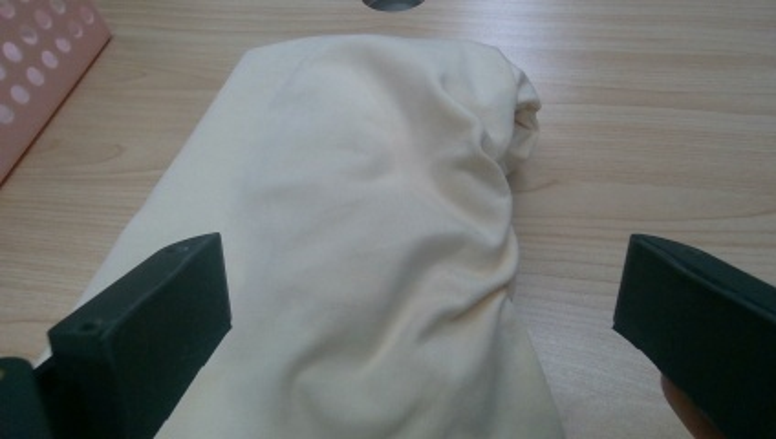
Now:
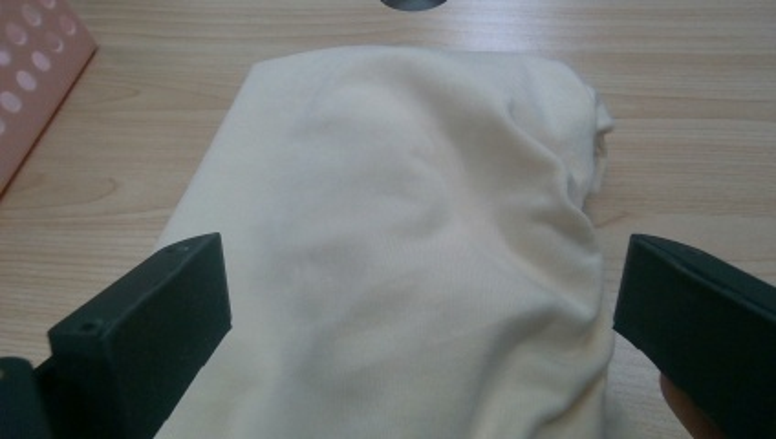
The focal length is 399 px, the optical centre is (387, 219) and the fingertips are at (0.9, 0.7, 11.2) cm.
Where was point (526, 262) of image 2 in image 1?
[449, 202]
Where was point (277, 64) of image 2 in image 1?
[265, 50]
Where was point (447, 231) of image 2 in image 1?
[386, 176]
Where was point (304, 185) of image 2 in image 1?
[277, 144]
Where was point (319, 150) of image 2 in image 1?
[291, 117]
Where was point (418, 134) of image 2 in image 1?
[371, 102]
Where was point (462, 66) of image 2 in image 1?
[411, 49]
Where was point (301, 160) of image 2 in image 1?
[276, 125]
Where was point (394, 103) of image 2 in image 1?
[355, 79]
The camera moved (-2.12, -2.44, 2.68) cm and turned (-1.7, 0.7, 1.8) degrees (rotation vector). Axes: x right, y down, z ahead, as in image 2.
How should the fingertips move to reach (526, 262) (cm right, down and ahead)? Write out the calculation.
In image 1: (449, 202)
Lens distortion: small
Without the rotation = (449, 202) rotated by (1.7, -0.7, -1.8) degrees = (443, 188)
Disparity in x = 443 - 526 = -83 px
Pixels from centre = 443 - 387 = 56 px
Depth = (focal length × move right - pixels from centre × move ahead) / disparity = (399 × (-2.12) - 56 × 2.68) / (-83) = (-845.88 - 150.08) / (-83) = -995.96 / (-83) = 12.0 cm
Right of the camera = (x - centre x) × depth / focal length = (526 - 387) × 12.0 / 399 = 4.2 cm
Down from the camera = (y - centre y) × depth / focal length = (262 - 219) × 12.0 / 399 = 1.3 cm
Offset = (right, down, depth) - fingertips = (4.2, 1.3, 12.0) - (0.9, 0.7, 11.2) = (3.3, 0.6, 0.8) cm
Between the fingers? maybe
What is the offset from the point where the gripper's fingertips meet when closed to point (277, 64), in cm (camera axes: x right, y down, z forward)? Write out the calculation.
In image 1: (265, 50)
Lens distortion: small
Without the rotation = (265, 50) rotated by (1.7, -0.7, -1.8) degrees = (252, 39)
Disparity in x = 252 - 277 = -25 px
Pixels from centre = 252 - 387 = -135 px
Depth = (focal length × move right - pixels from centre × move ahead) / disparity = (399 × (-2.12) - (-135) × 2.68) / (-25) = (-845.88 - (-361.8)) / (-25) = -484.08 / (-25) = 19.4 cm
Right of the camera = (x - centre x) × depth / focal length = (277 - 387) × 19.4 / 399 = -5.3 cm
Down from the camera = (y - centre y) × depth / focal length = (64 - 219) × 19.4 / 399 = -7.5 cm
Offset = (right, down, depth) - fingertips = (-5.3, -7.5, 19.4) - (0.9, 0.7, 11.2) = (-6.2, -8.2, 8.2) cm
Between the fingers? no
